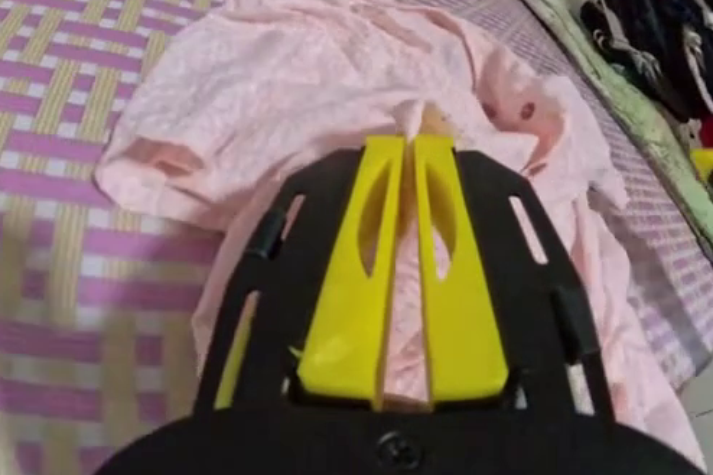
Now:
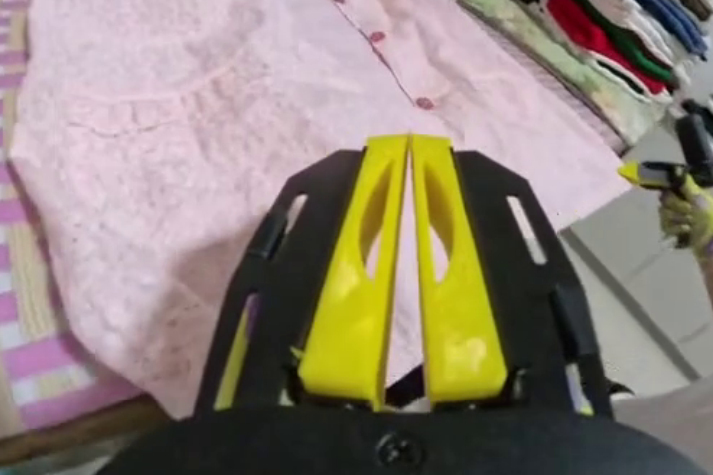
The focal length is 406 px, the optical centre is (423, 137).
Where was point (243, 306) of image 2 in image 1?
on the gripper
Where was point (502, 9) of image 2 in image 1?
[652, 127]
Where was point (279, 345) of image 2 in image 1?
on the gripper
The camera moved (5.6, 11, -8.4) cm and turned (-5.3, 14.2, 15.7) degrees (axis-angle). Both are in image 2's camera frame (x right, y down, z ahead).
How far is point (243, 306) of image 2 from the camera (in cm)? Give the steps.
In image 1: it moves with the camera, so can't triangulate
Depth ≈ 7.1 cm
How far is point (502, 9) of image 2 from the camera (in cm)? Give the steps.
In image 1: (652, 127)
Lens distortion: too large to triangulate
Depth ≈ 94.2 cm
